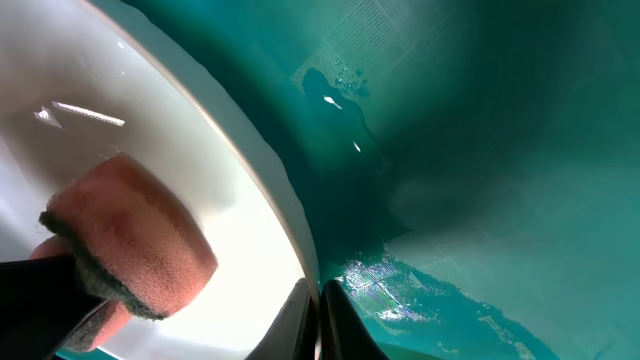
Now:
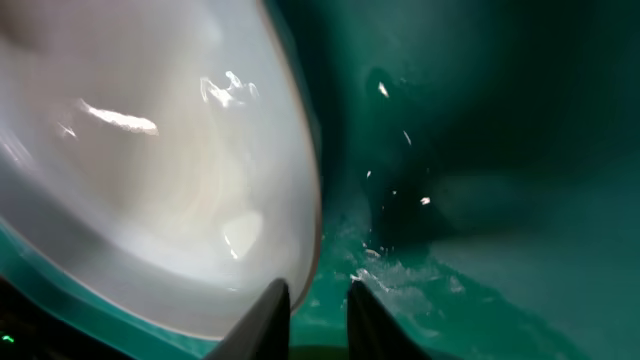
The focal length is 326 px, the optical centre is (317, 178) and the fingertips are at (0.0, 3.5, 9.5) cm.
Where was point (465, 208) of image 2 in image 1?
[411, 204]
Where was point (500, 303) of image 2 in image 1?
[457, 297]
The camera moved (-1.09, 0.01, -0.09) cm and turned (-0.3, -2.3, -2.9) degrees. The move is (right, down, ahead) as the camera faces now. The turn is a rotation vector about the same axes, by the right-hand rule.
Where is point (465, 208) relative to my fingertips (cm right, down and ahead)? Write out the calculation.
Match in image 1: (411, 204)
Lens distortion: small
Without the rotation = (411, 204) rotated by (0.3, 2.3, 2.9) degrees = (424, 208)
Disparity in x = 424 − 465 = -41 px
Pixels from centre = 424 − 317 = 107 px
Depth = (focal length × move right − pixels from centre × move ahead) / disparity = (326 × (-1.09) − 107 × (-0.09)) / (-41) = (-355.34 − (-9.63)) / (-41) = -345.71 / (-41) = 8.4 cm
Right of the camera = (x − centre x) × depth / focal length = (465 − 317) × 8.4 / 326 = 3.8 cm
Down from the camera = (y − centre y) × depth / focal length = (208 − 178) × 8.4 / 326 = 0.8 cm
Offset = (right, down, depth) − fingertips = (3.8, 0.8, 8.4) − (0.0, 3.5, 9.5) = (3.8, -2.7, -1.1) cm
If I closed now, would that point be between the fingertips? no
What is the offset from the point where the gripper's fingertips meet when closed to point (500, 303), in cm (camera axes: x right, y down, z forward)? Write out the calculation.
Match in image 1: (457, 297)
Lens distortion: small
Without the rotation = (457, 297) rotated by (0.3, 2.3, 2.9) degrees = (466, 305)
Disparity in x = 466 − 500 = -34 px
Pixels from centre = 466 − 317 = 149 px
Depth = (focal length × move right − pixels from centre × move ahead) / disparity = (326 × (-1.09) − 149 × (-0.09)) / (-34) = (-355.34 − (-13.41)) / (-34) = -341.93 / (-34) = 10.1 cm
Right of the camera = (x − centre x) × depth / focal length = (500 − 317) × 10.1 / 326 = 5.7 cm
Down from the camera = (y − centre y) × depth / focal length = (303 − 178) × 10.1 / 326 = 3.9 cm
Offset = (right, down, depth) − fingertips = (5.7, 3.9, 10.1) − (0.0, 3.5, 9.5) = (5.7, 0.4, 0.6) cm
If I closed now, would that point be between the fingertips? no
